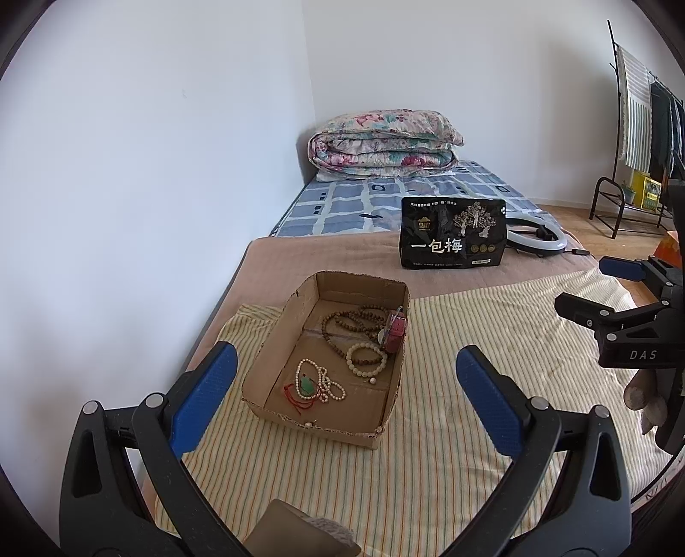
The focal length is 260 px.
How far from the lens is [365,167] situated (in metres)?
1.17

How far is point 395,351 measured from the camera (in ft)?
1.21

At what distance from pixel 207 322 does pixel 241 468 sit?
317 millimetres

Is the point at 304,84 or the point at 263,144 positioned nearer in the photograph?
the point at 263,144

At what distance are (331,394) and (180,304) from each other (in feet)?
1.00

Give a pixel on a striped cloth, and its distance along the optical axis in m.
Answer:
[450, 386], 0.313 m

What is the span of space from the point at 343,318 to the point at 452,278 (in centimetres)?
24.4

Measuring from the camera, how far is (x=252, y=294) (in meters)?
0.52

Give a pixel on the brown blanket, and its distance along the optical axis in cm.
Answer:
(300, 257), 62.6 cm

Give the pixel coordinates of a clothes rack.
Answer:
(616, 107)

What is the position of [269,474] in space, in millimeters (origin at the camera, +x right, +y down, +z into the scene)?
(-89, 244, 237)

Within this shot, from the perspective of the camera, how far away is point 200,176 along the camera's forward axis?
457mm

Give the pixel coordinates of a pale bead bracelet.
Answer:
(364, 360)

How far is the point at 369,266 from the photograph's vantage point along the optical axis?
0.57 m

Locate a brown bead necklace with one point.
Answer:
[345,323]

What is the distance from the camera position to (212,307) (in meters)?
0.50

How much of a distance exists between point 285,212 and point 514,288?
0.81m

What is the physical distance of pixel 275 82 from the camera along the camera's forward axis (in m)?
0.80

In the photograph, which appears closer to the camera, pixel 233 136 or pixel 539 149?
pixel 233 136

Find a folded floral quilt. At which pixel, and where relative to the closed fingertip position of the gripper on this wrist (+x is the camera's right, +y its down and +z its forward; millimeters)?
(385, 144), offset (195, -617, 984)

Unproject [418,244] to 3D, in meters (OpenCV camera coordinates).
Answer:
(0.152, -0.053, 0.519)

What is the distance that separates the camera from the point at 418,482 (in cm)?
21.4

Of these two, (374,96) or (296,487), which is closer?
(296,487)
